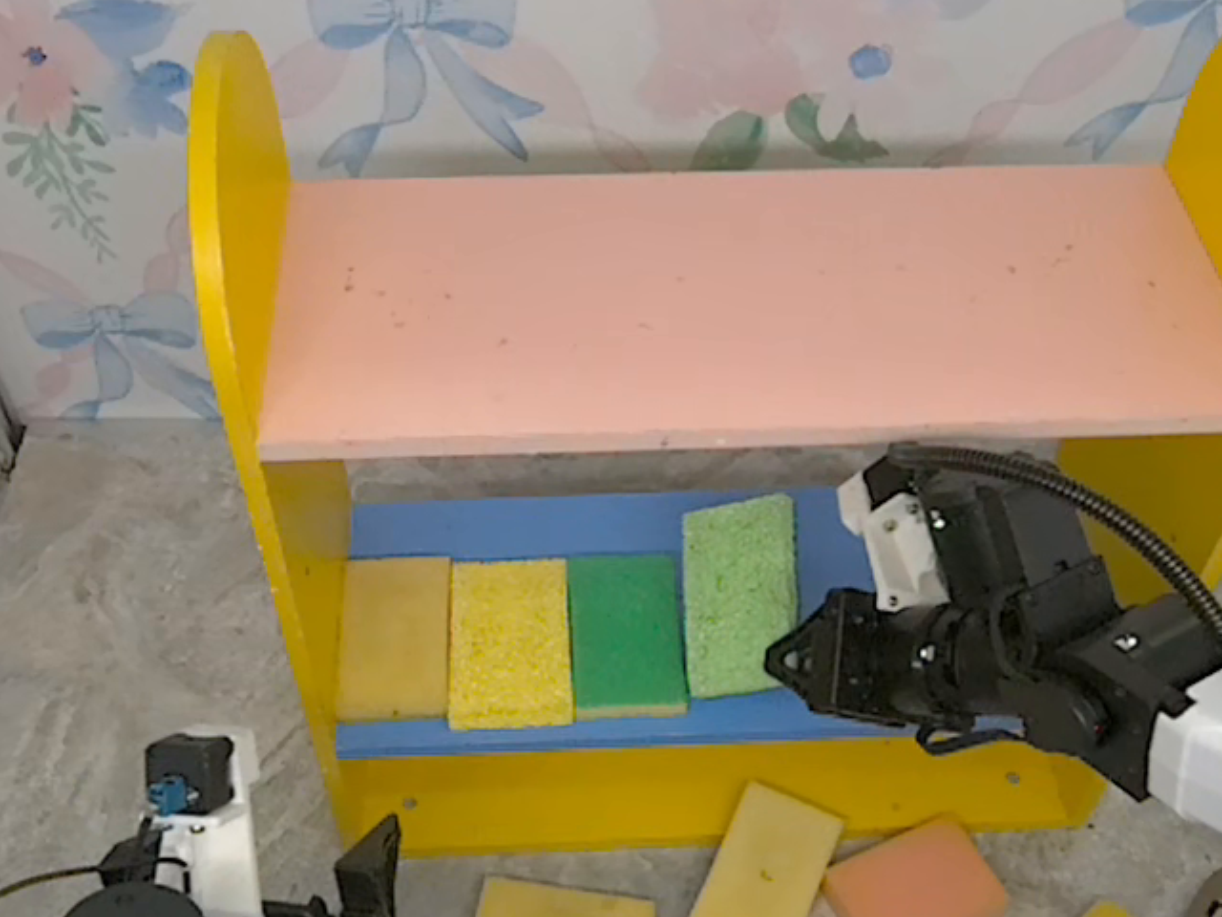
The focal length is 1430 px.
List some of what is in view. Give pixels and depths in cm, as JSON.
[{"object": "bright yellow sponge", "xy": [510, 652], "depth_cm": 89.2}, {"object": "pale yellow sponge", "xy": [394, 608], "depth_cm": 90.9}, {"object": "orange pink sponge", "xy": [911, 893], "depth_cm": 94.5}]
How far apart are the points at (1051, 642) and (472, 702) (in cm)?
36.0
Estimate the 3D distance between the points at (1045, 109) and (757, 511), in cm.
41.5
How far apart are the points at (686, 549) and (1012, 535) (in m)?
0.28
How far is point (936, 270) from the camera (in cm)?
74.0
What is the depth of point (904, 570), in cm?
76.7
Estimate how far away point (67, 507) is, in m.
1.19
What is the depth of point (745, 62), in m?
1.01
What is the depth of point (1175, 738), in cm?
57.8
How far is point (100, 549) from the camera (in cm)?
114.8
